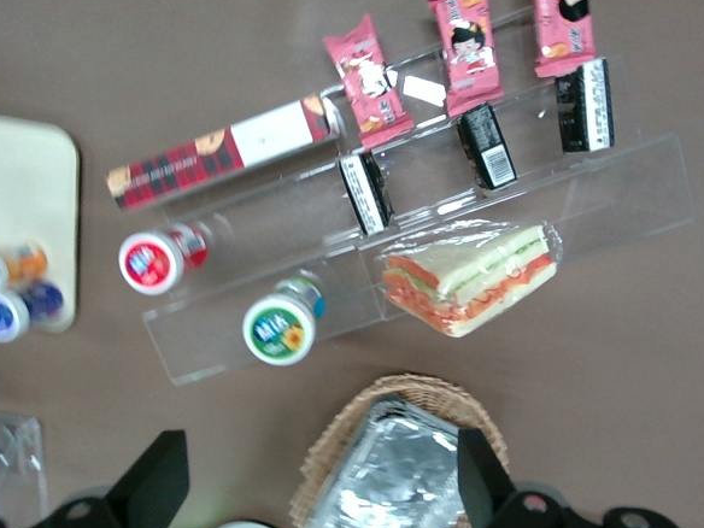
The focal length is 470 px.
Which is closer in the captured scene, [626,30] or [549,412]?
[626,30]

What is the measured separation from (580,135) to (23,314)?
640 millimetres

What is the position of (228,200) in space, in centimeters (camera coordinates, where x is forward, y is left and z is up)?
(58.2, 15.4, 7.9)

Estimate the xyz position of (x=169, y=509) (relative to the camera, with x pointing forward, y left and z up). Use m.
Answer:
(0.127, 0.051, -0.068)

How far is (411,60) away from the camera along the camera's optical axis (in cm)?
53.4

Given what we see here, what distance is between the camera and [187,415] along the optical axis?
653mm

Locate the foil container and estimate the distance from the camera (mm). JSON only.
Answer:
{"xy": [381, 491], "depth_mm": 584}

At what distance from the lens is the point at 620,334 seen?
0.573 m

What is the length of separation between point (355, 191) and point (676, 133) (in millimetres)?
386

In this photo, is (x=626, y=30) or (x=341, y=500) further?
(x=341, y=500)

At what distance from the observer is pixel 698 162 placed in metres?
0.525

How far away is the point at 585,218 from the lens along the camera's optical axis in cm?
54.8

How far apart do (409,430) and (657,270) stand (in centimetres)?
35.8

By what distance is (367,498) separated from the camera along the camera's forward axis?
58.7 centimetres

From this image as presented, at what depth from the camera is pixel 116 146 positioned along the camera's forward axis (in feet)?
1.919

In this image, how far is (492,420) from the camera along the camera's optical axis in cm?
61.1

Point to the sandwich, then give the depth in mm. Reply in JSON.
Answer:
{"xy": [471, 277], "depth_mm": 338}

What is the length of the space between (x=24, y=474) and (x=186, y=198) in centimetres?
49.6

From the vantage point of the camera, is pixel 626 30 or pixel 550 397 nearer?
pixel 626 30
